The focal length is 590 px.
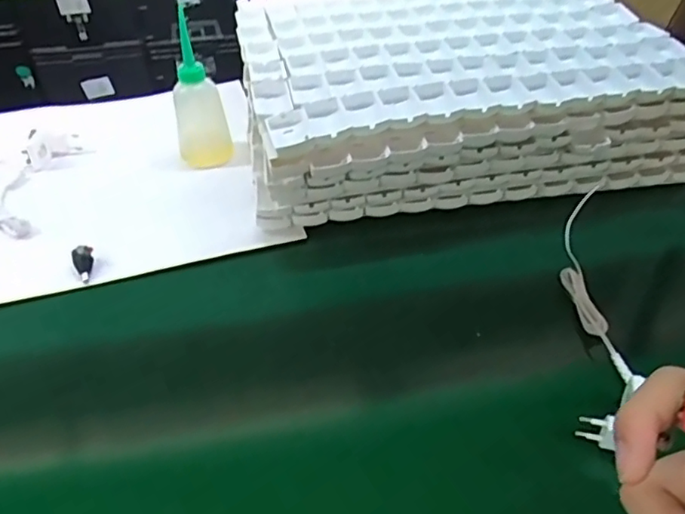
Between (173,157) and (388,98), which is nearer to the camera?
(388,98)

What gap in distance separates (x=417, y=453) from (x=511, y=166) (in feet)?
1.385

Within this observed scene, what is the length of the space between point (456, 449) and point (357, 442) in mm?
146

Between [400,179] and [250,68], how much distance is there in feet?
0.775

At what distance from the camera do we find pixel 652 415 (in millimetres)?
211

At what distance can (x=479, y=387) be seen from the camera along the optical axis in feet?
2.426

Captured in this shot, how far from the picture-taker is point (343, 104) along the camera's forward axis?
61.2 centimetres

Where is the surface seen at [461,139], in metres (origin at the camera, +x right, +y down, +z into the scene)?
(0.120, -0.119, 0.595)

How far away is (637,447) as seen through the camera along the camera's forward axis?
0.676ft

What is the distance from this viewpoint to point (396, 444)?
836 millimetres

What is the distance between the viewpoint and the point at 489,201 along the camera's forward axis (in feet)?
2.214

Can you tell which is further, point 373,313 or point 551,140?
point 373,313

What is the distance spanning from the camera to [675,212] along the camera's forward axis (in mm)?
751

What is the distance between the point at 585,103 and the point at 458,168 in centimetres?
15.7

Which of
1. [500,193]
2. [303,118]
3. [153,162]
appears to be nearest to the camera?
[303,118]

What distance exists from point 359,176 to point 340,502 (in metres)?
0.507

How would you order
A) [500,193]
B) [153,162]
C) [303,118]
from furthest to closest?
[153,162]
[500,193]
[303,118]

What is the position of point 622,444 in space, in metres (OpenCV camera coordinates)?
(0.101, 0.067, 0.210)

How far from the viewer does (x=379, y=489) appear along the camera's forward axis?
0.850 meters

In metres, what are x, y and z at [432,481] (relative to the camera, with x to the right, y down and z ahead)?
(0.126, 0.313, 0.822)

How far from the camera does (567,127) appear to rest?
2.026 ft

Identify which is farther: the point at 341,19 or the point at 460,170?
the point at 341,19

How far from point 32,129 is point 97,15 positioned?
192.1 cm
